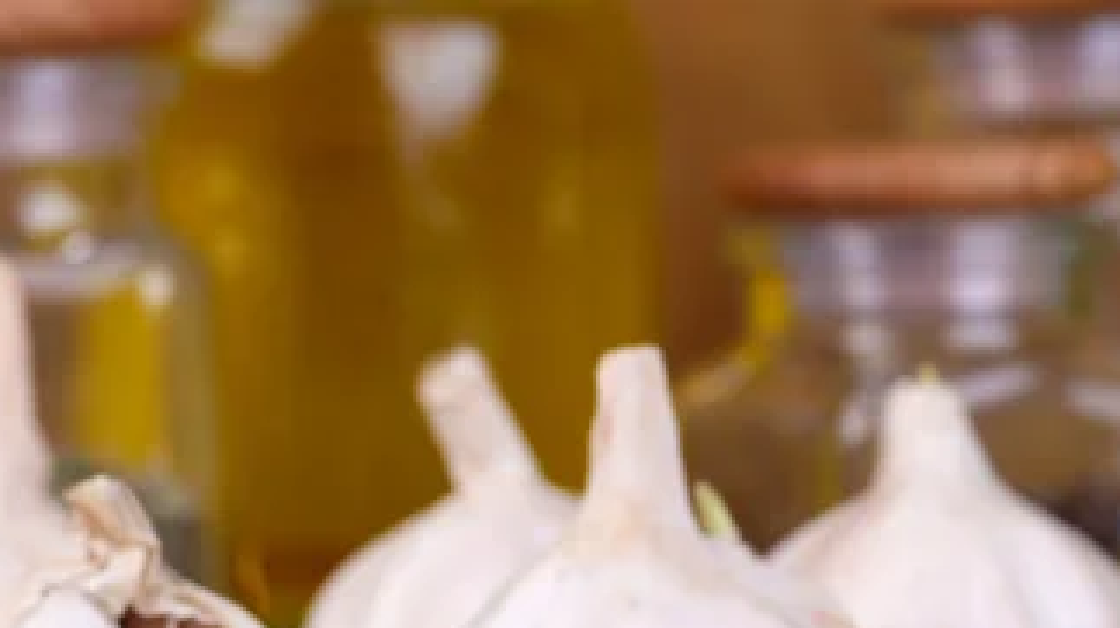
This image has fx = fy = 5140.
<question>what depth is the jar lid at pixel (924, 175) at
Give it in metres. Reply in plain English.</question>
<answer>The estimated depth of the jar lid at pixel (924, 175) from the camera is 0.820 m.</answer>
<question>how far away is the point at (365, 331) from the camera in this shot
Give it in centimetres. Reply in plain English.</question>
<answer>From the viewpoint of this photo, the point at (365, 331) is 92.0 cm away.</answer>
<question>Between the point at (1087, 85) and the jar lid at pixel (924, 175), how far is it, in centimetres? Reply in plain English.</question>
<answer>The real-world distance between the jar lid at pixel (924, 175) and the point at (1087, 85) is approximately 12.0 cm.</answer>
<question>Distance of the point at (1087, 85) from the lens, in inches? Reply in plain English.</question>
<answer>From the viewpoint of this photo, the point at (1087, 85) is 36.7 in away.</answer>
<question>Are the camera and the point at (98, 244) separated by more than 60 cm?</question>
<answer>Yes.</answer>
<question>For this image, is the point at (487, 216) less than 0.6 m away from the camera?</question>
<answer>No.</answer>
